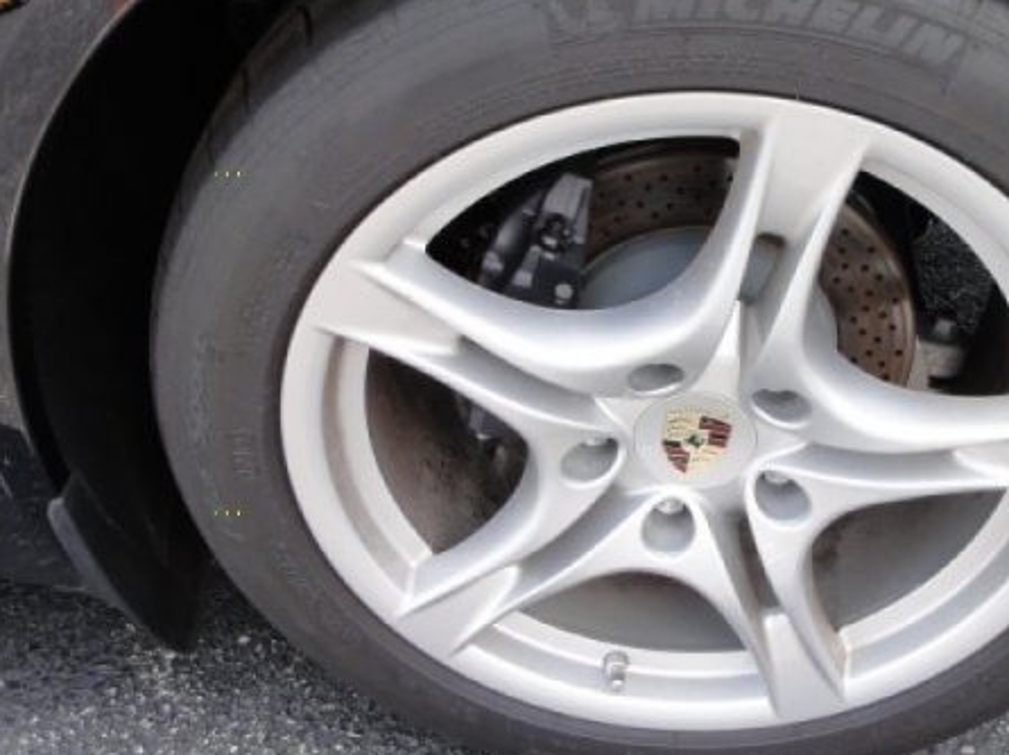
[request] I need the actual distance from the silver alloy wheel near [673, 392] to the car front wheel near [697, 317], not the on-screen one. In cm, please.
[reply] 5.6 centimeters.
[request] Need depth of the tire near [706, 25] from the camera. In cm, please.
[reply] 105.8 centimeters.
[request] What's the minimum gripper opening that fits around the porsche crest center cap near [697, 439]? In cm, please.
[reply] 6.7 centimeters.
